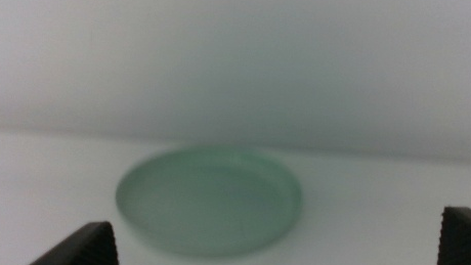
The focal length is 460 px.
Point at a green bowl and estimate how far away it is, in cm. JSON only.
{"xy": [210, 201], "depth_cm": 48.5}
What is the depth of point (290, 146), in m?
0.660
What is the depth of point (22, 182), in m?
0.481
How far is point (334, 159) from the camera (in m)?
0.597
